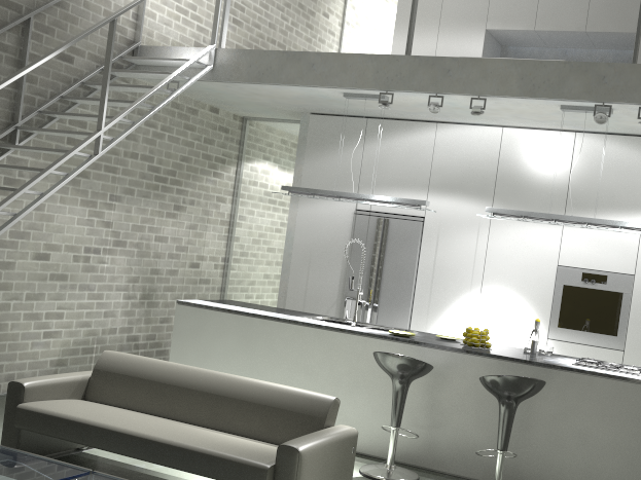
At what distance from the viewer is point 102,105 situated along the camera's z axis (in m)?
7.20

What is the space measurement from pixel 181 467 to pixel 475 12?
7.81 metres

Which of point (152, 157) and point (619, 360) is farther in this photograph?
point (152, 157)

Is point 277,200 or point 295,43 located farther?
point 295,43

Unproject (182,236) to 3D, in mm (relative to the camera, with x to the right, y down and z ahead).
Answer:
(-1501, -32, 9990)

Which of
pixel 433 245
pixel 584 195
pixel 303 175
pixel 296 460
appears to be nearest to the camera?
pixel 296 460

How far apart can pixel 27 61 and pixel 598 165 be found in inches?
201

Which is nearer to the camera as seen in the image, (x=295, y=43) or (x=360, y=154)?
(x=360, y=154)

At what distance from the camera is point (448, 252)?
9.00 meters

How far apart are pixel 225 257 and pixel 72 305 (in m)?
2.65

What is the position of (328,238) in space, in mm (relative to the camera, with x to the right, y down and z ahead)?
(87, -9, 9562)

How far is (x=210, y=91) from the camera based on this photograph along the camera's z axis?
924 centimetres

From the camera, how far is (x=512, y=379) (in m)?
6.07

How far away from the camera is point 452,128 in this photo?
9051mm

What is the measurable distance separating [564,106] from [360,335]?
247cm

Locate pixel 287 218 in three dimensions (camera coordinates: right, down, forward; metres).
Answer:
(-0.38, -0.25, 10.51)

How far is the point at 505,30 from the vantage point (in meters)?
11.1

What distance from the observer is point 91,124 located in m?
8.46

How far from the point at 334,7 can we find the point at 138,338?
5699 millimetres

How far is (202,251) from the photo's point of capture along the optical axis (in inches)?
408

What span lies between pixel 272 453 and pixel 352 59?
12.9 feet

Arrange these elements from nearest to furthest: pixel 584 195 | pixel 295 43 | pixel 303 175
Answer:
pixel 584 195 < pixel 303 175 < pixel 295 43

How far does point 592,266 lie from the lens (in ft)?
27.6
